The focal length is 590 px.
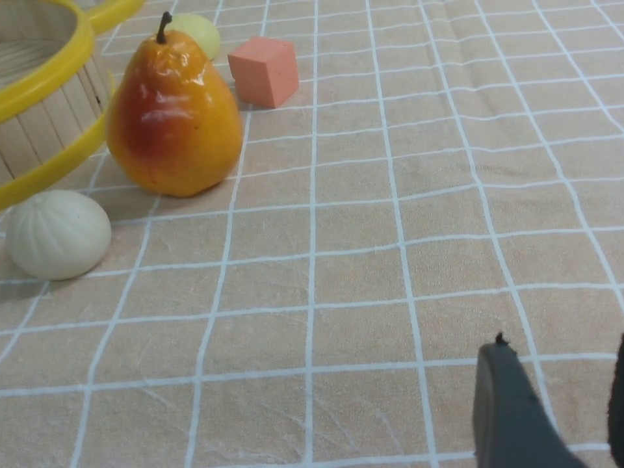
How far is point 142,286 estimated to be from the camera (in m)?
0.316

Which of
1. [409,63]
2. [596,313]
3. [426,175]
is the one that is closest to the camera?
[596,313]

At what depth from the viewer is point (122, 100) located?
1.101ft

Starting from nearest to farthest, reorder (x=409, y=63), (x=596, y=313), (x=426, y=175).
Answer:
(x=596, y=313) → (x=426, y=175) → (x=409, y=63)

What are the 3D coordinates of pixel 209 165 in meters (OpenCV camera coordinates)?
(-0.061, -0.041, 0.357)

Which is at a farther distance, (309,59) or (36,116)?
(309,59)

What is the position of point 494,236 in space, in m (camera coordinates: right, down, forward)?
(0.096, 0.001, 0.307)

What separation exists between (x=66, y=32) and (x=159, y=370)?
317mm

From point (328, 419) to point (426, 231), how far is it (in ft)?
0.398

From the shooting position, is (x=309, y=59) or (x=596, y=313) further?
(x=309, y=59)

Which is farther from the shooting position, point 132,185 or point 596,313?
point 132,185

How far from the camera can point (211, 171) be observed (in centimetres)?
36.3

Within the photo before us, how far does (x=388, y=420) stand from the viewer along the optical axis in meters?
0.239

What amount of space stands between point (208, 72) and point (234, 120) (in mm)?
32

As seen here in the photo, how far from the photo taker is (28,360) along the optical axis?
293mm

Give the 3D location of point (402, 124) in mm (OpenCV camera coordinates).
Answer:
(61, -75, 401)

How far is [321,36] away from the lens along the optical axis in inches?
20.50

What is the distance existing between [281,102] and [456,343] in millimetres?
253

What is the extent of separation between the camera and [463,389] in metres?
0.245

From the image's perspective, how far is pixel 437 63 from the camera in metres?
0.456

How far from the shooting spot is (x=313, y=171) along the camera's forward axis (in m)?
0.374

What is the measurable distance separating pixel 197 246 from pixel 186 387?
92mm

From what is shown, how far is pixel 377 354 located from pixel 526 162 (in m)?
0.164
